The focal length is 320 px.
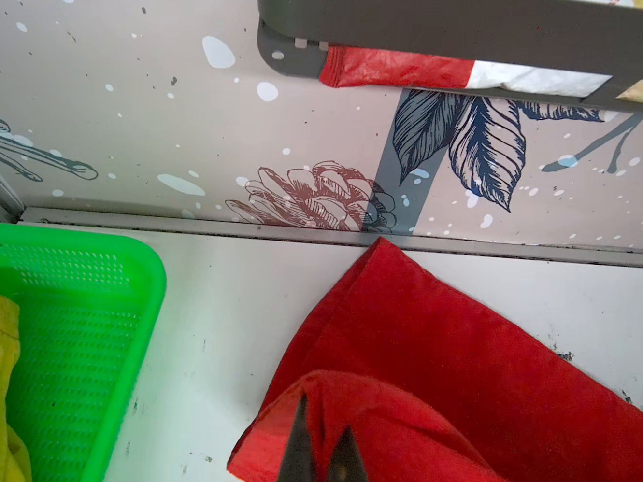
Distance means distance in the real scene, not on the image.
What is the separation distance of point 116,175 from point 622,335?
755mm

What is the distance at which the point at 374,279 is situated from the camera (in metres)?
0.466

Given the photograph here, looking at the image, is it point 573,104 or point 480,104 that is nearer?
point 573,104

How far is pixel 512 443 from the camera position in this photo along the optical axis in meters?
0.391

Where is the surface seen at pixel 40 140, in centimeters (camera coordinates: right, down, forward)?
(-35.9, -12.0, 40.4)

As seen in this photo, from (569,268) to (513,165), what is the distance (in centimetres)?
20.8

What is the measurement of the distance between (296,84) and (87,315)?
1.191ft

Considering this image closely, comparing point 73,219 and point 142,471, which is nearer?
point 142,471

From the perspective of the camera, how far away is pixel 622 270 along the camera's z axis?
21.22 inches

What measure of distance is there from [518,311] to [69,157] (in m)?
0.657

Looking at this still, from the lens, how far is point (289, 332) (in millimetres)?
430

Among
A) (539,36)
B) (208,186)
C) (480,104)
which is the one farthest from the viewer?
(208,186)

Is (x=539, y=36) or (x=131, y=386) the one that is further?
(x=131, y=386)

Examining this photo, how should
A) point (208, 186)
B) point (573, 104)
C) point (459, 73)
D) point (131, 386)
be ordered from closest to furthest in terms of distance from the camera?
point (459, 73)
point (573, 104)
point (131, 386)
point (208, 186)

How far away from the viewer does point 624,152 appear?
1.402 feet

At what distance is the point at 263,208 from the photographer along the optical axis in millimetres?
509

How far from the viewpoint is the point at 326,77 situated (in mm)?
175

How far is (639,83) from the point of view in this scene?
0.174 metres

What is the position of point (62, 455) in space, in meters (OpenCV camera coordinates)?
(-0.258, 0.199, 0.333)

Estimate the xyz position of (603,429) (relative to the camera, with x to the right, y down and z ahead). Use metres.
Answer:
(0.336, 0.209, 0.406)

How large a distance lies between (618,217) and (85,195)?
833 millimetres

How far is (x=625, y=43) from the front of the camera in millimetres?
149

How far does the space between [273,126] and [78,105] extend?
0.739 ft
